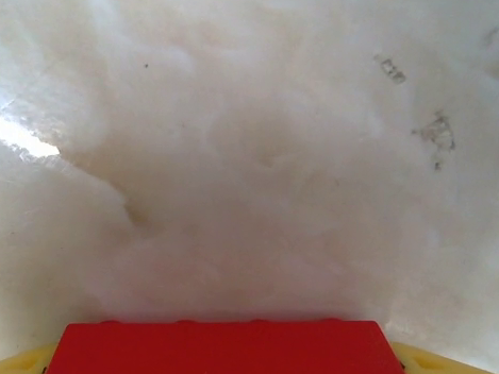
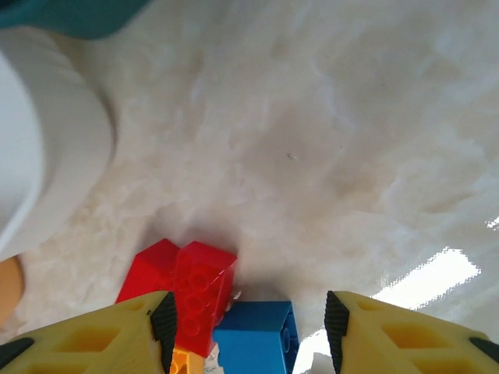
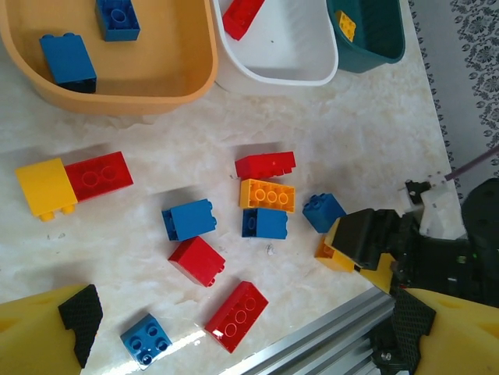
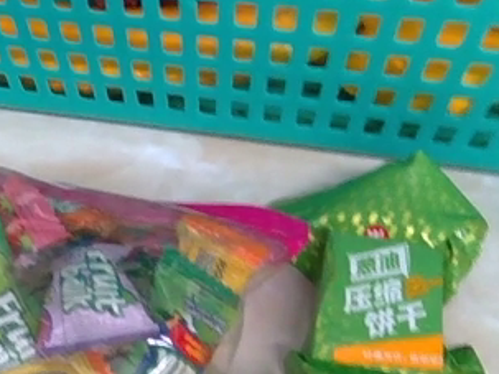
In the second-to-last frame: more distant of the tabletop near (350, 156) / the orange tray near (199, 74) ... The tabletop
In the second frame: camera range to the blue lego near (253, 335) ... 16.4 centimeters
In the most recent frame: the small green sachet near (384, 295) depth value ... 17.3 centimeters
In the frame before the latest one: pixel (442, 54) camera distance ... 64.9 centimeters
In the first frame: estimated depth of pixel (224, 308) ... 8.9 centimeters
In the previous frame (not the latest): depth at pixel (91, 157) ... 28.1 centimeters
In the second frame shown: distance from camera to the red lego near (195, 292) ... 18.1 centimeters
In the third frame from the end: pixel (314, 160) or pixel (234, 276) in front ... Pixel (314, 160)
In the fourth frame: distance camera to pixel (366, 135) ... 22.5 centimeters
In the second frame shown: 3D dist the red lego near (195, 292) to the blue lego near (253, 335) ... 4.2 centimeters
